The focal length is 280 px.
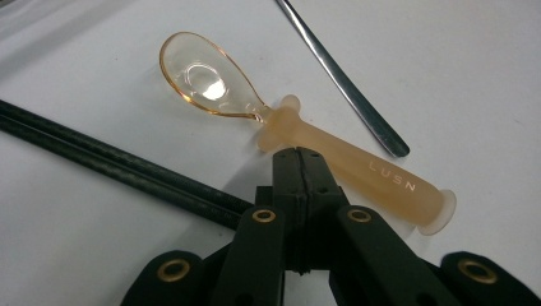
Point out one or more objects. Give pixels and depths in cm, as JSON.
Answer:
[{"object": "dark chopsticks", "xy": [115, 168], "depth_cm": 10.2}, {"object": "metal spoon", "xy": [345, 82], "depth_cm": 14.1}, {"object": "amber plastic spoon", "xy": [287, 120], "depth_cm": 11.2}]

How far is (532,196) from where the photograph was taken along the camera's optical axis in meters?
0.138

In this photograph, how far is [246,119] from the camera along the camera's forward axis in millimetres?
121

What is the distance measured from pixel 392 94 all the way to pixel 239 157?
8.9 centimetres

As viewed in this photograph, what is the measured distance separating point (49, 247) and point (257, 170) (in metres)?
0.075

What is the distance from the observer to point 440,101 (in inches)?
5.91

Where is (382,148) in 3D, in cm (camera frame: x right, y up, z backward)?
(5.3, 0.2, -13.0)

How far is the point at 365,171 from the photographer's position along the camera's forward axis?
107 mm

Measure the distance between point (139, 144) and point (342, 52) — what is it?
11.1 centimetres

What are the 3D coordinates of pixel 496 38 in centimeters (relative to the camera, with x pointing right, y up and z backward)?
(15.1, 7.5, -18.2)

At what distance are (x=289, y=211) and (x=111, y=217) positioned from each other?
0.065 m

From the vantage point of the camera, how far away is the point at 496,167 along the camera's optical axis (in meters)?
0.141

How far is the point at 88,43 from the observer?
0.120 metres

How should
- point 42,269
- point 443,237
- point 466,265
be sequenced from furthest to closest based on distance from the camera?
1. point 443,237
2. point 42,269
3. point 466,265

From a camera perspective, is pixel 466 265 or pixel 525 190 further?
pixel 525 190

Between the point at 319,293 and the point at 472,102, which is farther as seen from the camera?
the point at 472,102

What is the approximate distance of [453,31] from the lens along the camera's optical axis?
6.91 inches

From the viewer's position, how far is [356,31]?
0.514 feet
